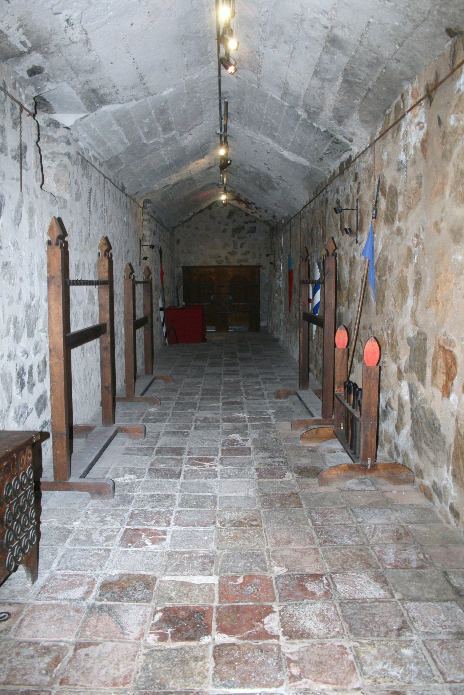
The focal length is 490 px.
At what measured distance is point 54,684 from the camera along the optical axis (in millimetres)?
1521

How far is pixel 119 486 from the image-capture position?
3018 millimetres

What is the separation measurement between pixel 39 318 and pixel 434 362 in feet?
7.97

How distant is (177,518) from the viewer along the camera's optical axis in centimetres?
262

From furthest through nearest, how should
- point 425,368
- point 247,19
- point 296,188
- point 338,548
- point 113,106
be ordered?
point 296,188 → point 113,106 → point 247,19 → point 425,368 → point 338,548

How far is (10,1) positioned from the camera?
7.89 feet

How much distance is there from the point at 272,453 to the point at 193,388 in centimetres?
228

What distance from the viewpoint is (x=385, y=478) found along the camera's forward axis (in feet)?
9.67

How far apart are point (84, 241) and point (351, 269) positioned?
2.41 metres

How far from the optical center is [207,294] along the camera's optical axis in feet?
39.1

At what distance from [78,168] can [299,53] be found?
2.01 metres

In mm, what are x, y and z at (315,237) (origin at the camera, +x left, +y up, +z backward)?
(-1065, 1412, -6242)

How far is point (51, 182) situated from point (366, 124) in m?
2.46

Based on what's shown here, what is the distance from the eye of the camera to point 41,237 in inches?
128

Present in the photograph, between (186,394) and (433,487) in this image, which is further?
(186,394)

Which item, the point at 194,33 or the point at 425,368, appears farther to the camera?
the point at 194,33

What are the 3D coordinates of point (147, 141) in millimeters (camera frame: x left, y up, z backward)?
(876, 2139, -5074)

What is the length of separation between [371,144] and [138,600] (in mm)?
3478

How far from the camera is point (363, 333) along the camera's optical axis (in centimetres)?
394

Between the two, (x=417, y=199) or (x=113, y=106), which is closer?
(x=417, y=199)

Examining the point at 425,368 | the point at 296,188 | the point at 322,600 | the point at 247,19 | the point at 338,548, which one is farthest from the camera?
the point at 296,188

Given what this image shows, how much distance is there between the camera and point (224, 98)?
4961 millimetres

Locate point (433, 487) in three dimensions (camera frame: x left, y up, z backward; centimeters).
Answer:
(-111, -77, -268)
